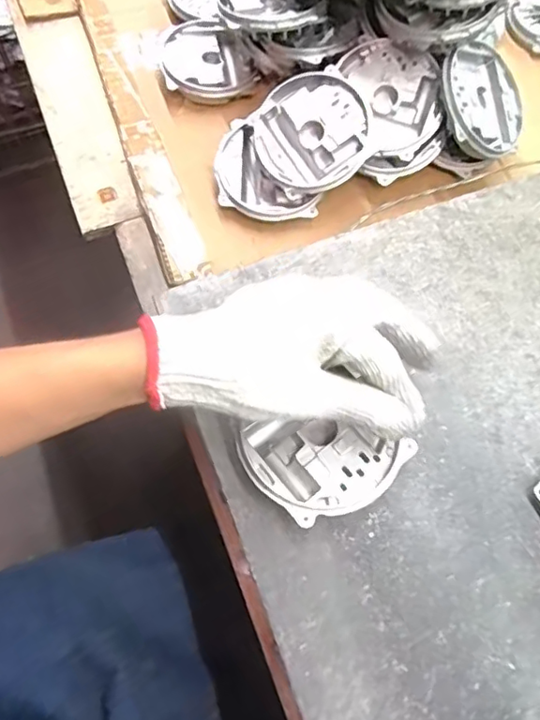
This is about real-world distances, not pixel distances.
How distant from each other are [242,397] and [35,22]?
616mm

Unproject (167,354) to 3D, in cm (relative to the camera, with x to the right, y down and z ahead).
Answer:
(-5.6, -0.3, 30.8)

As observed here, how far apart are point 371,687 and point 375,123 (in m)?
0.463

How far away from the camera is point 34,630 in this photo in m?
0.422

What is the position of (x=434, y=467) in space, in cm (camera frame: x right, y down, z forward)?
(11.3, 7.4, 39.1)

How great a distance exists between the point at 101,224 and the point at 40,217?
1.030 metres

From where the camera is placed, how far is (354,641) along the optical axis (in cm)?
34.6

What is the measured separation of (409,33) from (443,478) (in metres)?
0.400

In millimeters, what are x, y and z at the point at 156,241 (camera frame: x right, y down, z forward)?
(-107, -112, 538)

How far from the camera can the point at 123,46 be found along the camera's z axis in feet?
2.149

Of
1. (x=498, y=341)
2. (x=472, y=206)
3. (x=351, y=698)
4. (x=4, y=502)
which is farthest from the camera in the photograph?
(x=4, y=502)

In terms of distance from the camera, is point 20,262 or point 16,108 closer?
point 16,108

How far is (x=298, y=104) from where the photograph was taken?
1.759 ft

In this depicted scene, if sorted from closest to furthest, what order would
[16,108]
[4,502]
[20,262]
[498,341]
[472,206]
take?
1. [498,341]
2. [472,206]
3. [4,502]
4. [16,108]
5. [20,262]

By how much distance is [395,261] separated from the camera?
0.462 meters

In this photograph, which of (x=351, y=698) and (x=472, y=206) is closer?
(x=351, y=698)

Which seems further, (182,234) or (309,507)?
(182,234)

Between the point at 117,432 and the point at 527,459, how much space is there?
3.205ft

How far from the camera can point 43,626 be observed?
0.426 m

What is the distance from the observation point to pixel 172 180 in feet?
1.862

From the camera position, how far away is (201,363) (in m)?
0.312

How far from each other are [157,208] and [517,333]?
0.342 meters

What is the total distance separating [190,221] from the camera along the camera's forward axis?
55.1cm
